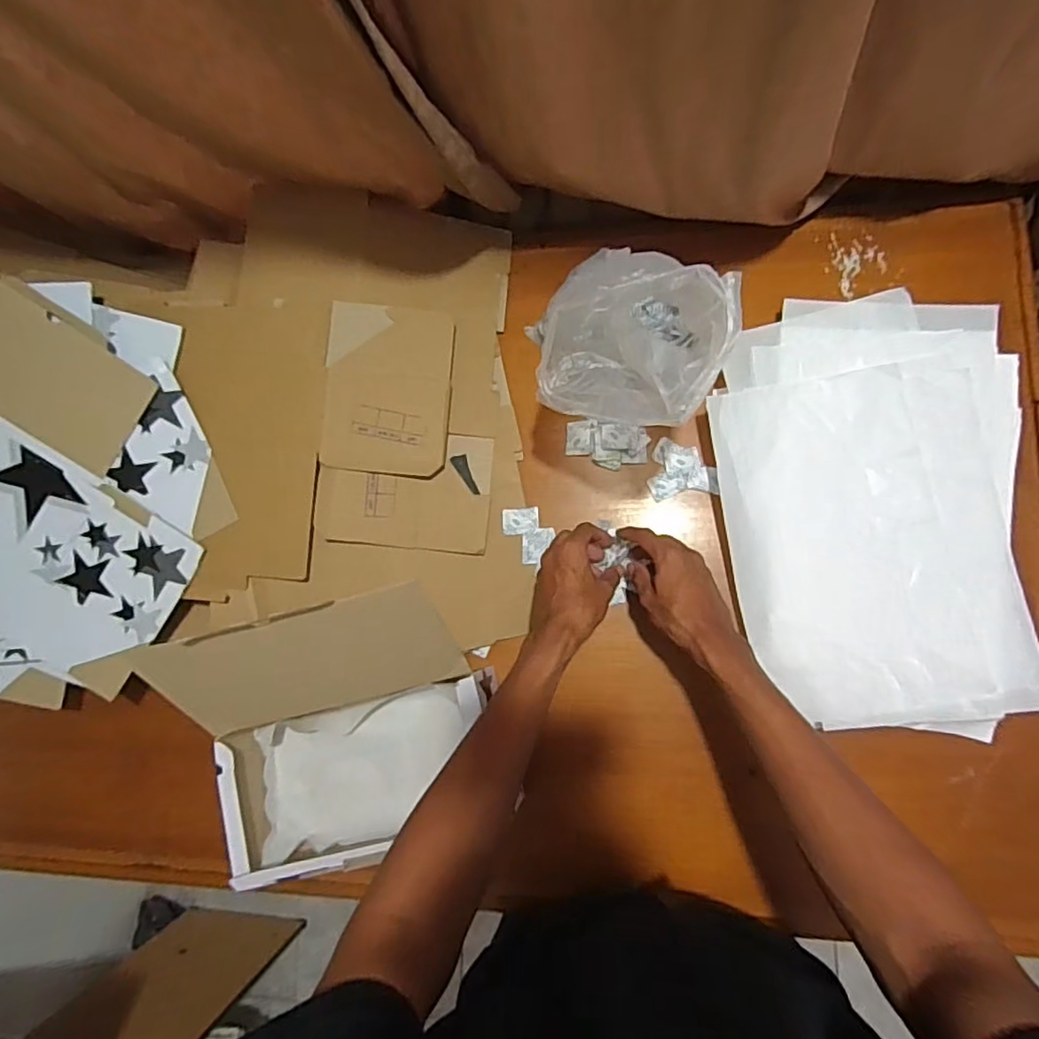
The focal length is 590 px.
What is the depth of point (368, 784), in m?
0.66
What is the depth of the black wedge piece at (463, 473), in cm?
68.2
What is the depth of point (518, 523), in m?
0.68
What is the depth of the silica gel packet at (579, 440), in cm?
69.0
